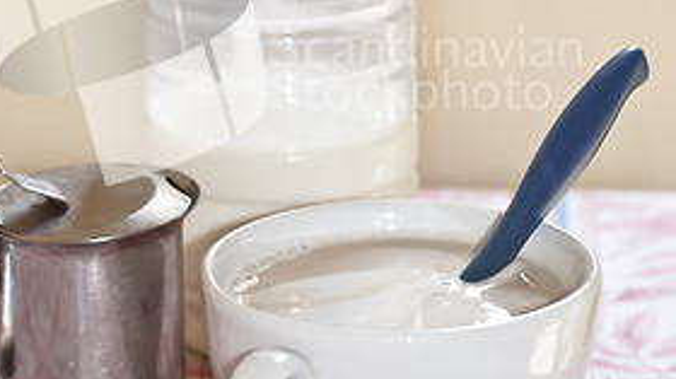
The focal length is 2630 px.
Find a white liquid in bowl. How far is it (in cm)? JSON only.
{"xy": [392, 286], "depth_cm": 73.2}
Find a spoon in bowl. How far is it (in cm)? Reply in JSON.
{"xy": [558, 160], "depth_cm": 72.2}
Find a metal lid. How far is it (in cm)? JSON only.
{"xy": [88, 206], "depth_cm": 75.2}
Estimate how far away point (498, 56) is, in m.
0.943
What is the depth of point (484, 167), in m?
0.958
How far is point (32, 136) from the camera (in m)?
0.972
